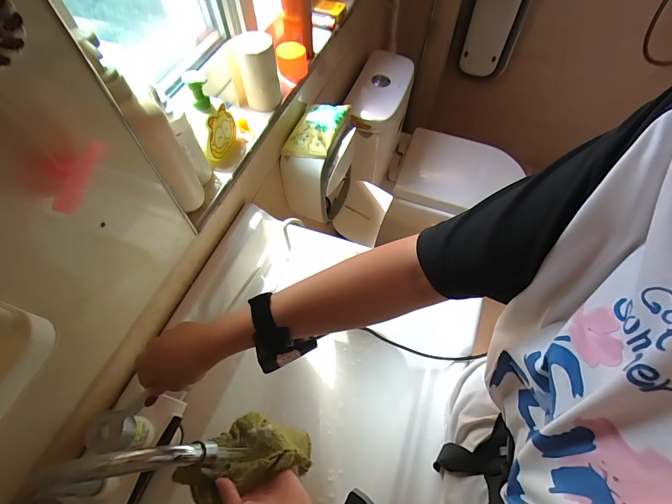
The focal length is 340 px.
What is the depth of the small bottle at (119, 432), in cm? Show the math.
Edge pixels: (85, 439), (154, 428)
True size ≈ 8.2 cm
Apparent size = √((154 - 85)² + (439 - 428)²) = 70 px
Depth = focal length × true size / apparent size = 340 × 8.2 / 70 = 39.8 cm
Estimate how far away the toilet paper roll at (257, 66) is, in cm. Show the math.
Edge pixels: (250, 31), (264, 112)
True size ≈ 15.5 cm
Apparent size = √((264 - 250)² + (112 - 31)²) = 82 px
Depth = focal length × true size / apparent size = 340 × 15.5 / 82 = 64.3 cm
